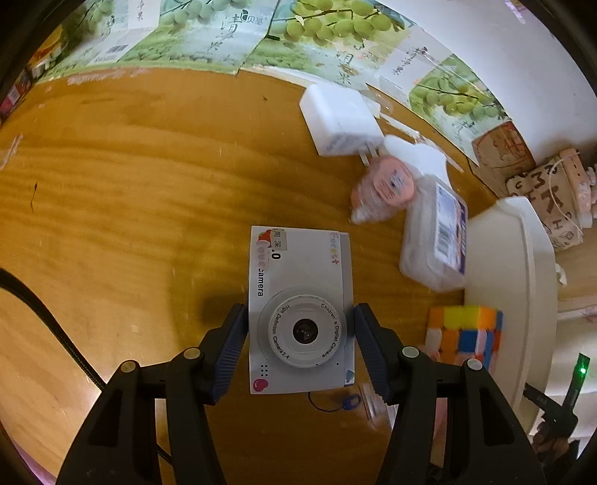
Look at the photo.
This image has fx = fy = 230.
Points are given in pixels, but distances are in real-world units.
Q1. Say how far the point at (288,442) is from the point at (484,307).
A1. ~6.8 in

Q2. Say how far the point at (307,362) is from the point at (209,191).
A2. ~4.6 in

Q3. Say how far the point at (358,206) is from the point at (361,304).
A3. ~3.0 in

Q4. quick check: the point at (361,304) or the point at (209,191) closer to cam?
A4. The point at (361,304)

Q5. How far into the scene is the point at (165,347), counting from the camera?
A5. ~4.3 in

